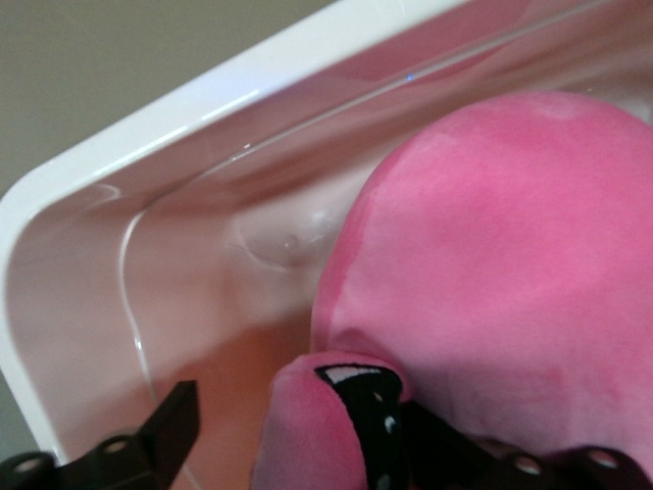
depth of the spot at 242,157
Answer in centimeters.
14.7 centimeters.
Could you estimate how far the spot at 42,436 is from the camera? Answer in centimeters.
14.1 centimeters.
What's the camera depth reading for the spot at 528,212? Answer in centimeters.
12.0 centimeters.
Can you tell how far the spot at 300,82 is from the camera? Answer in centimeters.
8.9 centimeters.
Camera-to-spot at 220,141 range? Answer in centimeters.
11.6 centimeters.
